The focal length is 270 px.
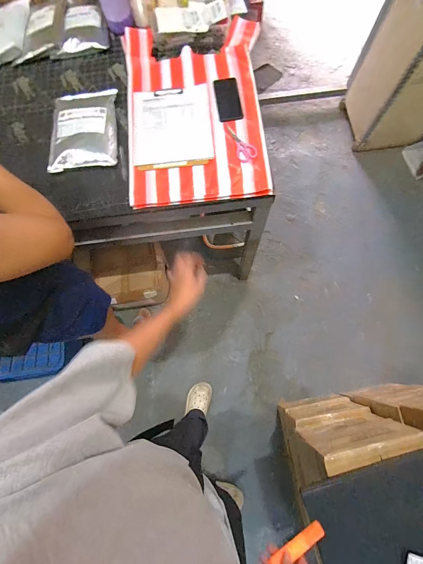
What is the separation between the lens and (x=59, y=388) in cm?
28.7

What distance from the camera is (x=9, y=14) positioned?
95.0 centimetres

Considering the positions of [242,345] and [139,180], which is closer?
[139,180]

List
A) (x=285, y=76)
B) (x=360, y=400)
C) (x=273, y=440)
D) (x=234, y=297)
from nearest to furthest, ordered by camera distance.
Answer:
(x=360, y=400) → (x=273, y=440) → (x=234, y=297) → (x=285, y=76)

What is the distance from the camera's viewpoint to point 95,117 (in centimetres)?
82.3

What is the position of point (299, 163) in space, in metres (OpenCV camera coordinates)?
(0.597, -0.797, 1.792)

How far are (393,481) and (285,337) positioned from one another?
80.1cm

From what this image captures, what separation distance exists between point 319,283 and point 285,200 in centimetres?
60.7

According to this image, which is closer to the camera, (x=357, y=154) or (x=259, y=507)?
(x=259, y=507)

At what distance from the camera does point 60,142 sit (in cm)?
79.1

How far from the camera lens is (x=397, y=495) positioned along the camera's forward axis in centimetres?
68.9

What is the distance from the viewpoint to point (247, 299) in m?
1.548

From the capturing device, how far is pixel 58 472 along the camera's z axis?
7.56 inches

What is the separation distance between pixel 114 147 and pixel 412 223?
68.08 inches

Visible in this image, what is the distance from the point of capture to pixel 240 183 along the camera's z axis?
74.6cm

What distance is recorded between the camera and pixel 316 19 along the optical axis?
6.339 ft

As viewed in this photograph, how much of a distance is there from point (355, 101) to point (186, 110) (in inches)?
56.87

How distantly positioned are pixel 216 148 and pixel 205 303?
0.946 m

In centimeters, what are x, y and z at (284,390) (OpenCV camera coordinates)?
(38.1, 56.7, 138.7)

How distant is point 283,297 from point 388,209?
871mm

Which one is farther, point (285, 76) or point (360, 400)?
point (285, 76)

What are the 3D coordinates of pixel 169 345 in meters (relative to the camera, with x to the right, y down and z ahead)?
(-0.231, 0.348, 1.456)

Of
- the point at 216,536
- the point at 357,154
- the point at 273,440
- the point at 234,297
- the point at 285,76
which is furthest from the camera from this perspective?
the point at 285,76
